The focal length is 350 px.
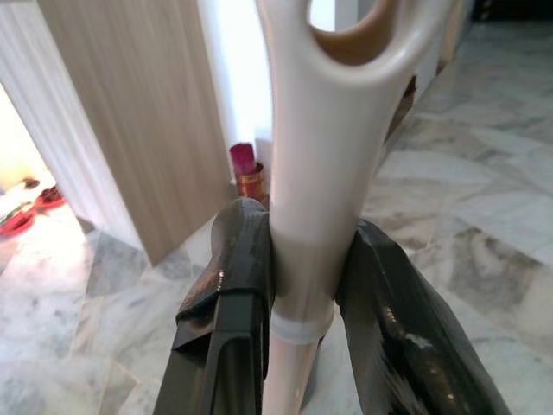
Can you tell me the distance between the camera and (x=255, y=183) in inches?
47.00

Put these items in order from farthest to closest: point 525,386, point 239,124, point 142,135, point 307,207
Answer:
point 239,124
point 142,135
point 525,386
point 307,207

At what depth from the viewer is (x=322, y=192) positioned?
2.67 inches

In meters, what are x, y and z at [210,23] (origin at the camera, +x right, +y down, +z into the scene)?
(-0.205, -0.551, 1.073)

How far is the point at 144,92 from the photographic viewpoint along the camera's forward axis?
3.247 ft

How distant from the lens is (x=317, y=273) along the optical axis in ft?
0.27

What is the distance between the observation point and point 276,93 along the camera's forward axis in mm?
62

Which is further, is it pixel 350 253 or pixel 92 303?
pixel 92 303

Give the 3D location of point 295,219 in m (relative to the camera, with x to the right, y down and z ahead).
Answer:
(0.003, 0.003, 0.074)

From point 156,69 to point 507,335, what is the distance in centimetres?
116.8

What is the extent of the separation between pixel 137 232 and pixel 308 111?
1.13 metres

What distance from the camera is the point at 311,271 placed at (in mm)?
83

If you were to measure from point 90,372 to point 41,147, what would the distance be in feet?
2.34

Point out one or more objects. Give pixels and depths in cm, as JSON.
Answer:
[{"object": "broom", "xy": [333, 156], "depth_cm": 6.3}]

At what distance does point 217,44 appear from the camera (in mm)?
1103

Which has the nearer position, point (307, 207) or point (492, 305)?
point (307, 207)

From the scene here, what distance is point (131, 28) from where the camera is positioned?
91.4cm

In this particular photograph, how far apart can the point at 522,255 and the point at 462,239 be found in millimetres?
170
